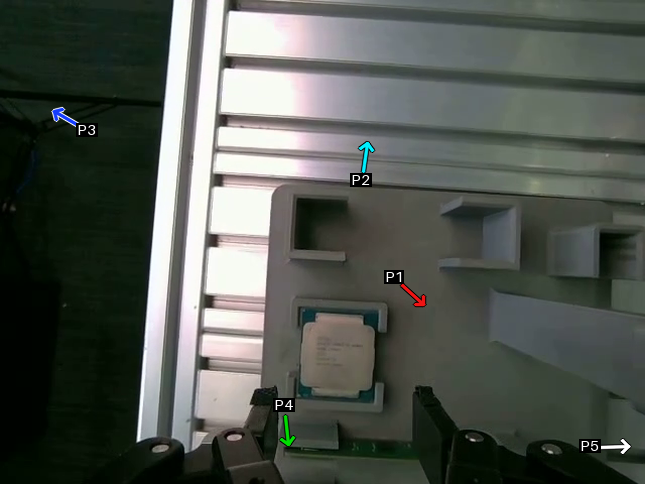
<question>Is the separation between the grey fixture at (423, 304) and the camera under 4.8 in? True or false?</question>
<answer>false</answer>
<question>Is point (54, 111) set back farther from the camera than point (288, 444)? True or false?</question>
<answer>true</answer>
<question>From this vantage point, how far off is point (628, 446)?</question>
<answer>Point (628, 446) has a depth from the camera of 10.0 in.</answer>
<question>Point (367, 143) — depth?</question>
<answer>The camera's distance to point (367, 143) comes out to 10.4 in.</answer>
